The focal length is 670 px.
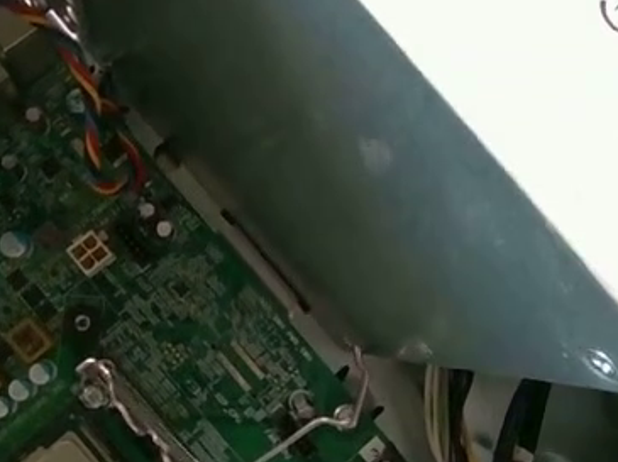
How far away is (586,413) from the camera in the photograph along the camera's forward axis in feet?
0.817

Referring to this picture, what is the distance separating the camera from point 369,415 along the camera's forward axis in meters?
0.228

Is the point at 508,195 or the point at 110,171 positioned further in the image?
the point at 110,171

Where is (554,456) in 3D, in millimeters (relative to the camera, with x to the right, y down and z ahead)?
(86, 79, 243)

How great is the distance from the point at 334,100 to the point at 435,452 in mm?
153

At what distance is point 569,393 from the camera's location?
9.76 inches

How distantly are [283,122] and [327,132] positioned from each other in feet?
0.054

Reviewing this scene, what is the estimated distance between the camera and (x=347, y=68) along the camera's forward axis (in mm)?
95

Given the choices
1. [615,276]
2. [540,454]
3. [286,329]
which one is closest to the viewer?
[615,276]

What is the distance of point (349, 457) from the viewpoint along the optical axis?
8.50 inches

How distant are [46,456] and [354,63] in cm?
15.5

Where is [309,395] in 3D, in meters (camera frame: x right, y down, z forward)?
(0.000, 0.053, 0.215)

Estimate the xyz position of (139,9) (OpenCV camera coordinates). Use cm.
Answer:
(-3.9, -5.1, 15.1)

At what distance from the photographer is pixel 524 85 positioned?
3.28 inches

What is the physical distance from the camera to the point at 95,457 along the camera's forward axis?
19.3 cm

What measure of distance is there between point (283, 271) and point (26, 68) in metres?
0.104

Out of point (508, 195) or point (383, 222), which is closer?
point (508, 195)

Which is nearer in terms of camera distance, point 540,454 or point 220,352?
point 220,352

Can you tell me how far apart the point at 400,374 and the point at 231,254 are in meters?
0.072

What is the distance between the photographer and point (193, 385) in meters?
0.208

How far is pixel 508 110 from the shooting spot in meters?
0.082

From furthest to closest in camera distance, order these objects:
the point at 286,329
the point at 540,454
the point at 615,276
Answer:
the point at 540,454, the point at 286,329, the point at 615,276

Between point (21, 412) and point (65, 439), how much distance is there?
1.6 centimetres
